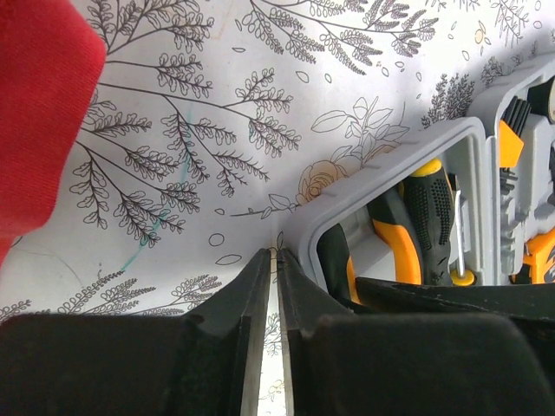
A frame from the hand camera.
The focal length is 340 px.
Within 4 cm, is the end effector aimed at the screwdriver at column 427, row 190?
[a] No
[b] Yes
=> [a]
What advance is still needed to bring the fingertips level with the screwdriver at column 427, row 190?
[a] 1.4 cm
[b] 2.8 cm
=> [b]
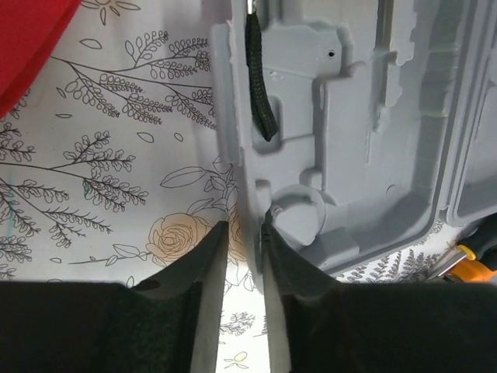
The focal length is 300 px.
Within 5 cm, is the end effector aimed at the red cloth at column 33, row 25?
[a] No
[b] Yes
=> [a]
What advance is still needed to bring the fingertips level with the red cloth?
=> 1.2 cm
